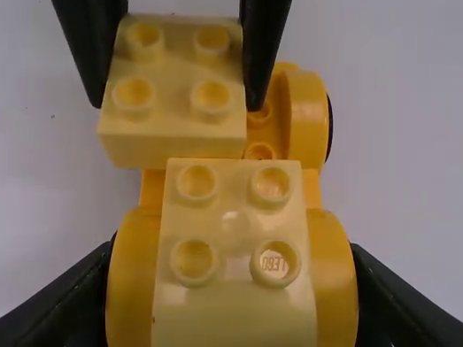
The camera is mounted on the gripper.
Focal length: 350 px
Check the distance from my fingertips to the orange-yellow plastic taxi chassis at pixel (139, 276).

0.028 m

